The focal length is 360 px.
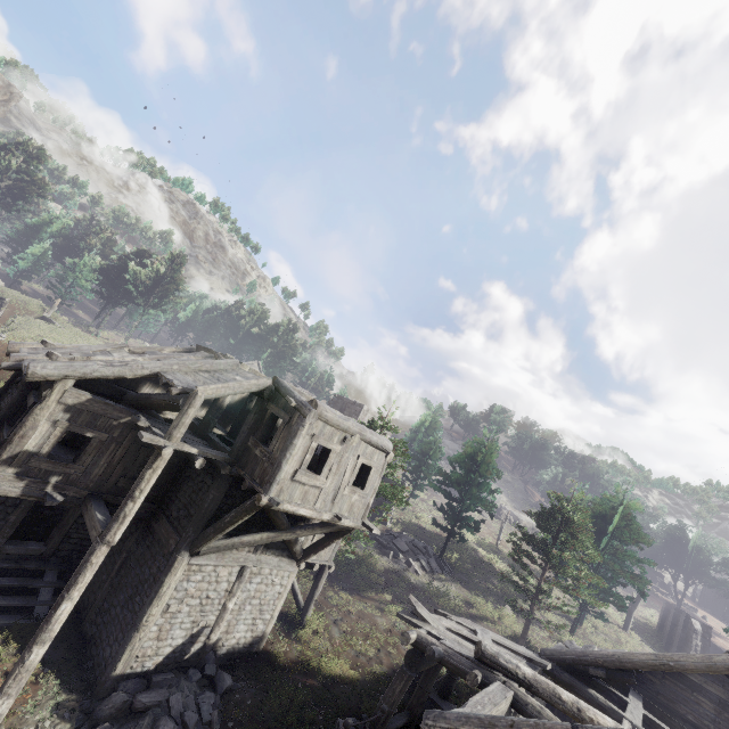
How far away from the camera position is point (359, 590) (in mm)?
20281

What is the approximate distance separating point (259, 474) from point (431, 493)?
150 ft

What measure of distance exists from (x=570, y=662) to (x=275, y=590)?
405 inches

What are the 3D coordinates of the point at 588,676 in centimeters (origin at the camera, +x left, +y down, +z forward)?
(-711, 990, 1158)

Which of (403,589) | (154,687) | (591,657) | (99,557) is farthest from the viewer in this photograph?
(403,589)

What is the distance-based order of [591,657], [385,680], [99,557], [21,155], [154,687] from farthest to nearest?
[21,155], [385,680], [591,657], [154,687], [99,557]

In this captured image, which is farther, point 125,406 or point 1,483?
point 125,406

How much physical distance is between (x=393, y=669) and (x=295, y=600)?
489 centimetres

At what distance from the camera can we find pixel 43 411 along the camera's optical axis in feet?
33.4

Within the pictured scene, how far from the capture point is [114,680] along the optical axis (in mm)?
10219

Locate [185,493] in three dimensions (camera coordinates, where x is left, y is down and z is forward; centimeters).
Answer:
(607, 438, 1234)

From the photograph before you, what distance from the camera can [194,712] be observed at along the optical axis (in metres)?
10.2

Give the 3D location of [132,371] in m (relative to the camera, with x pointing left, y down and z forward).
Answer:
(7.25, 0.23, 11.40)

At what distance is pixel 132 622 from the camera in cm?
1077

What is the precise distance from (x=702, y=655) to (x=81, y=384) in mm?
20869

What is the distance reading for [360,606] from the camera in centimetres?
1859

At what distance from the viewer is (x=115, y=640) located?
1084cm

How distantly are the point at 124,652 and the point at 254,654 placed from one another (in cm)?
498

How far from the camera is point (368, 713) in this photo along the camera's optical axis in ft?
40.0

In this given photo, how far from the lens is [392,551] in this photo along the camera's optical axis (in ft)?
86.6

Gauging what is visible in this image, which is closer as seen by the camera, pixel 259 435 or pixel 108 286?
pixel 259 435

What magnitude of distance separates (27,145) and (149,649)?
60985 mm

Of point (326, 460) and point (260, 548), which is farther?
point (260, 548)
